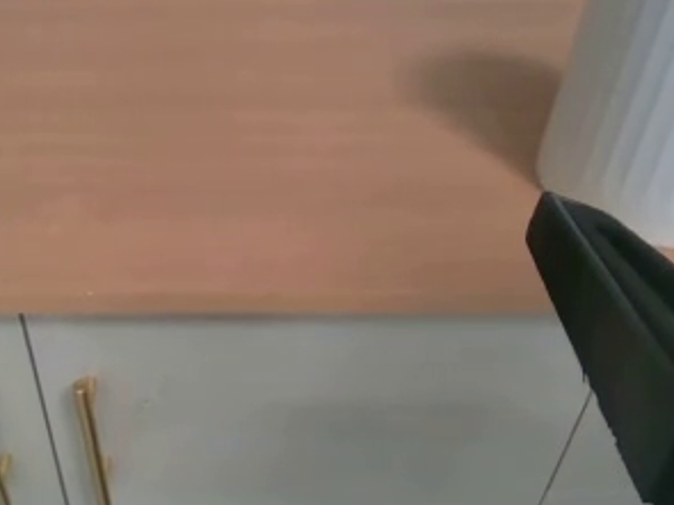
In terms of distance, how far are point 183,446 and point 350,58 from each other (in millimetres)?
412

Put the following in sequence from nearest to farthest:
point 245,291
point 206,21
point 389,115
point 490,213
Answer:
point 245,291 → point 490,213 → point 389,115 → point 206,21

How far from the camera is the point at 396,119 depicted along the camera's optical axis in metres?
0.655

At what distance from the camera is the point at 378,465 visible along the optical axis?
616 mm

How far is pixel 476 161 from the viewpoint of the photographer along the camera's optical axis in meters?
0.607

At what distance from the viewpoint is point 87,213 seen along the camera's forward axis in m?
0.506

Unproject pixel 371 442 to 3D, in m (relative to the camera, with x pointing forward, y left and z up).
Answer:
(0.592, -0.024, -0.147)

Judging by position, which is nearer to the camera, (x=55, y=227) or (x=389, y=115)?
(x=55, y=227)

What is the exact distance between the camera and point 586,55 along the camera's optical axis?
518mm

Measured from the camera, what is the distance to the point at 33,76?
67.8 cm

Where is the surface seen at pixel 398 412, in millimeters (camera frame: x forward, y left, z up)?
(571, -43, -119)

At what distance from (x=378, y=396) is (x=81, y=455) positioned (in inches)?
9.39

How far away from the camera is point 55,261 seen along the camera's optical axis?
46.2 cm

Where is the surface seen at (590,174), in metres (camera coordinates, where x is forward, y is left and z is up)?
(0.534, -0.165, 0.052)

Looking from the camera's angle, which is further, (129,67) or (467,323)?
(129,67)

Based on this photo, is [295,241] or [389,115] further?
[389,115]

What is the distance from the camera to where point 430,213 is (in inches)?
21.33

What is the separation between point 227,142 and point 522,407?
30.2cm

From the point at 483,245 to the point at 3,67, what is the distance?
0.490 m

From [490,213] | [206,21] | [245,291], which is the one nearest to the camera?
[245,291]

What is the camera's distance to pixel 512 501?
2.206 feet

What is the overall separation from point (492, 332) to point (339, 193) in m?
0.143

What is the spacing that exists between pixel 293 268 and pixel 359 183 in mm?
113
